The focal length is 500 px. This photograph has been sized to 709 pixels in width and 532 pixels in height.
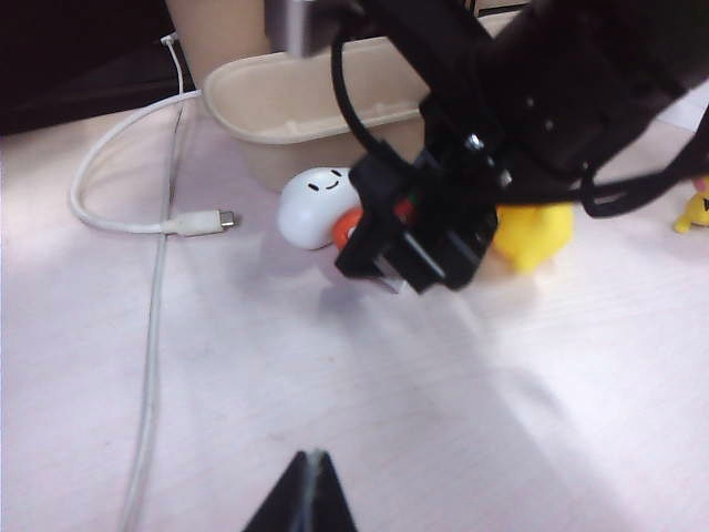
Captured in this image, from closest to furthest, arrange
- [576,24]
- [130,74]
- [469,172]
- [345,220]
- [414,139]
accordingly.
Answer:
[576,24] < [469,172] < [345,220] < [414,139] < [130,74]

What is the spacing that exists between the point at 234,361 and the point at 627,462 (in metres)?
0.162

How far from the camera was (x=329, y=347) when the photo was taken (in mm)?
227

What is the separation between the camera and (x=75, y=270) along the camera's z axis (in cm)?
26.2

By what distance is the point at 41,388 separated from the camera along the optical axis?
212 mm

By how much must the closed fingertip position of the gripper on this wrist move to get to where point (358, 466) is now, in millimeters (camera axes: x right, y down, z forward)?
(7, 36, 94)

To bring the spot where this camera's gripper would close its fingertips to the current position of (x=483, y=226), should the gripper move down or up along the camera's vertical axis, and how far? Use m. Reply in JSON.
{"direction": "up", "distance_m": 0.052}

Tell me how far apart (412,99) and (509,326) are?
0.709ft

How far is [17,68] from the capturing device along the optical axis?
0.281 meters

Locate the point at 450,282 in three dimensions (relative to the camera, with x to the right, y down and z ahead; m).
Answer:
(0.032, 0.005, 0.184)

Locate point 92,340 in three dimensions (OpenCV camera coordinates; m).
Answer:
(-0.123, 0.033, 0.230)

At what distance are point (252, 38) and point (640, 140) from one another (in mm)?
278

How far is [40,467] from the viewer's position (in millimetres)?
188

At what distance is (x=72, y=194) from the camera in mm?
300

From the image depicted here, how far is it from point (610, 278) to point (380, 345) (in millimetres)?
126

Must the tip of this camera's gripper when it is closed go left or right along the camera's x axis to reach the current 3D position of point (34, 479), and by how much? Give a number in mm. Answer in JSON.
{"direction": "left", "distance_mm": 112}

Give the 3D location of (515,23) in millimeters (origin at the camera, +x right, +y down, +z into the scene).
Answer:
(47, -76, 158)

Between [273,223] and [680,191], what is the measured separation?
0.822ft

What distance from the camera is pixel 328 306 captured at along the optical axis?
0.245 metres

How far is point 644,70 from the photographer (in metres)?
0.138

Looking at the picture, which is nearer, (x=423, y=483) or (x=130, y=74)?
(x=423, y=483)

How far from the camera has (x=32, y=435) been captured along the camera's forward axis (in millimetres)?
197

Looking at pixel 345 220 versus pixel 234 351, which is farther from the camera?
pixel 345 220

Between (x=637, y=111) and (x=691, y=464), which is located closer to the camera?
(x=637, y=111)

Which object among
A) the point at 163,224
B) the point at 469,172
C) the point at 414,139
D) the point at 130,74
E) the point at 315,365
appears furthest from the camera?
the point at 130,74

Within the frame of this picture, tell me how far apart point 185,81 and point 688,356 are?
1.257 feet

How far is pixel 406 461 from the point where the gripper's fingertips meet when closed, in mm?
104
